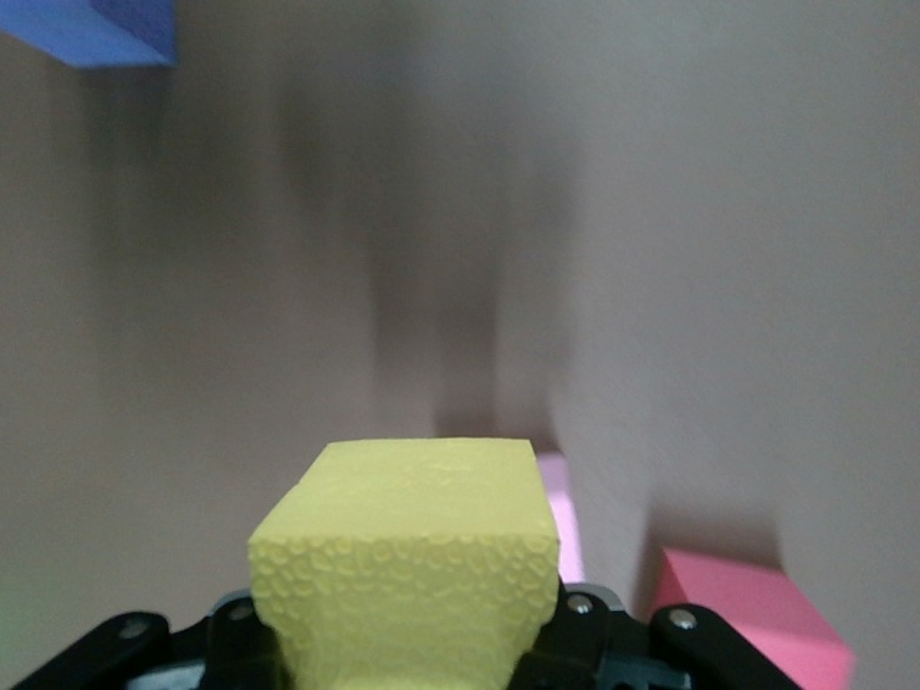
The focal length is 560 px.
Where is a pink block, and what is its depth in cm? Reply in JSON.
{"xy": [758, 600], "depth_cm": 24.4}
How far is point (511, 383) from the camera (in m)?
0.284
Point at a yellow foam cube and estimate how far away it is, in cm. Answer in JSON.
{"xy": [404, 567], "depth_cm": 10.3}
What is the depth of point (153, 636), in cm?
10.5
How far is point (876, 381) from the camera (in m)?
0.258
